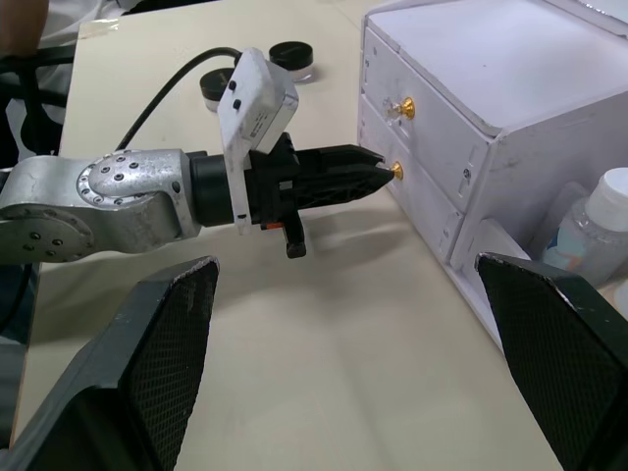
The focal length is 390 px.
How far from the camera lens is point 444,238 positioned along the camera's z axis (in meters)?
0.26

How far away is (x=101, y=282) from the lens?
289mm

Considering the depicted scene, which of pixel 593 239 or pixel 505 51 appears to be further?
pixel 505 51

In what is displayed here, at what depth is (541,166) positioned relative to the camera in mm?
208

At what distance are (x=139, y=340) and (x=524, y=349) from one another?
76 mm

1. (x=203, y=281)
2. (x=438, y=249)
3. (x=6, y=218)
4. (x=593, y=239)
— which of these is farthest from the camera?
(x=438, y=249)

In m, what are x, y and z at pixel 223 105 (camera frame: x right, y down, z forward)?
(-0.055, -0.076, 0.230)

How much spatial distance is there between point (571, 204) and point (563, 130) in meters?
0.05

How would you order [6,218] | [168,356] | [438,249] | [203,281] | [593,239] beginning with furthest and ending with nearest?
1. [438,249]
2. [6,218]
3. [593,239]
4. [203,281]
5. [168,356]

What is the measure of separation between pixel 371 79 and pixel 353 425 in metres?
0.24

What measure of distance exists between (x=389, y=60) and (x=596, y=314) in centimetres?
24.0

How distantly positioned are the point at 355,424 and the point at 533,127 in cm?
18.3

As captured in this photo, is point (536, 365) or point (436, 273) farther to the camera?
point (436, 273)

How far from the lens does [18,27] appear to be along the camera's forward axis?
0.81 metres

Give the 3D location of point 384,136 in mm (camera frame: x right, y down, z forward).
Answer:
(55, -77, 308)

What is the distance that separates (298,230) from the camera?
25.7cm

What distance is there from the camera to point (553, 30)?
0.841 feet

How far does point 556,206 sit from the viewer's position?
0.23 m

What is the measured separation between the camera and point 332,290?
275 millimetres

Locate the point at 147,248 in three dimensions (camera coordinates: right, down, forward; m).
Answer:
(-0.108, 0.010, 0.247)

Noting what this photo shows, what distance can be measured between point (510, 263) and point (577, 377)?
0.03 metres

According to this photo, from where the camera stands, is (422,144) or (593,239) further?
(422,144)

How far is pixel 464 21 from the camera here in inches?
10.77
